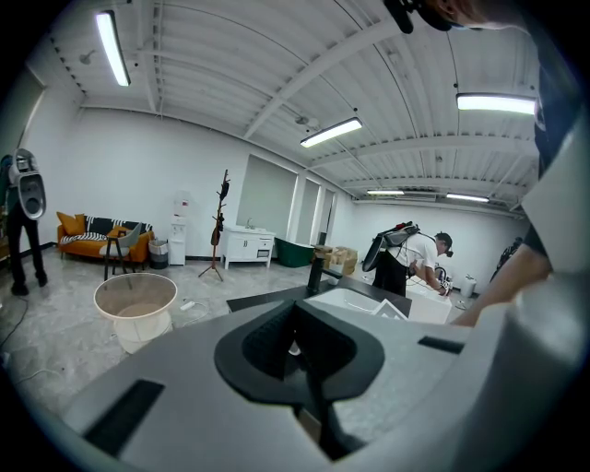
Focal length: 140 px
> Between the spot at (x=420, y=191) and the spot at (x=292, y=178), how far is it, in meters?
4.014 meters
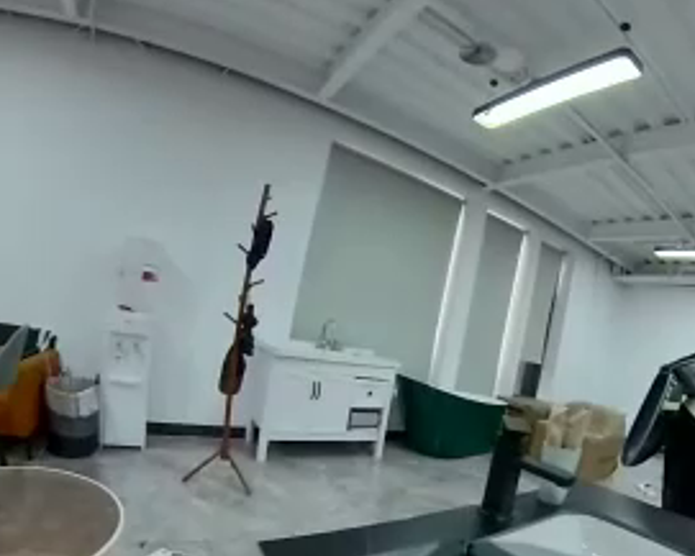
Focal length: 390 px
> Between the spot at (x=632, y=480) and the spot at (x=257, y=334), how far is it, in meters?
3.682 meters
